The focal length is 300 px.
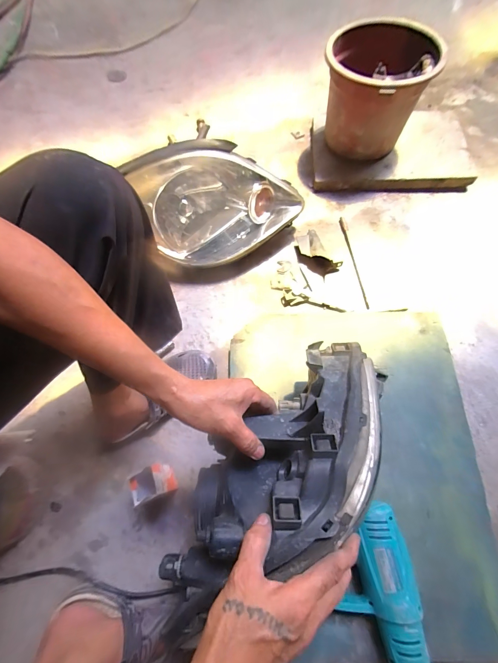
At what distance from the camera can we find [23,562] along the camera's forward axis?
1.725 feet

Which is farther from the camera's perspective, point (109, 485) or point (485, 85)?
point (485, 85)

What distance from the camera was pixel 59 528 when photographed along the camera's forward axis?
555 mm

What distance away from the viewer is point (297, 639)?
0.239 m

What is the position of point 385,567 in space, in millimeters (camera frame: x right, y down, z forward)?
(196, 338, 426)

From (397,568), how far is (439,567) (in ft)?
0.351

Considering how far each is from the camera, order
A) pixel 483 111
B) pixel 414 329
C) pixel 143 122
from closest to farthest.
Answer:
pixel 414 329, pixel 143 122, pixel 483 111

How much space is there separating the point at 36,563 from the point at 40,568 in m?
0.011

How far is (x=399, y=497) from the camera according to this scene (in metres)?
0.515

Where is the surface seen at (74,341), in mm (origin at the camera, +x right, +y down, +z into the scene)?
(-164, 9, 279)

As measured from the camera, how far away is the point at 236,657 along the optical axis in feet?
0.735

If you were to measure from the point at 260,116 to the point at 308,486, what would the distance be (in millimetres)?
1173

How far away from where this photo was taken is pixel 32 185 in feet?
0.938

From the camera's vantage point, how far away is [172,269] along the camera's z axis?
0.806 m

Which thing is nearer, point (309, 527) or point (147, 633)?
point (309, 527)

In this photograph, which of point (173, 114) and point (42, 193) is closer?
point (42, 193)

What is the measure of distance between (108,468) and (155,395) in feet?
1.262

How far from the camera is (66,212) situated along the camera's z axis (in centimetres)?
29.4

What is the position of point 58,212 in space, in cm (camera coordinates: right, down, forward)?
(-18.7, -11.8, 29.3)

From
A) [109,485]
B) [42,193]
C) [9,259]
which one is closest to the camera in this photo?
[9,259]

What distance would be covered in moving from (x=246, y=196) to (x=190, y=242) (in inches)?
6.65

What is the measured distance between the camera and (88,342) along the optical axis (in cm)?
28.2

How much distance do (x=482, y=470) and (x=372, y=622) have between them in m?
0.340
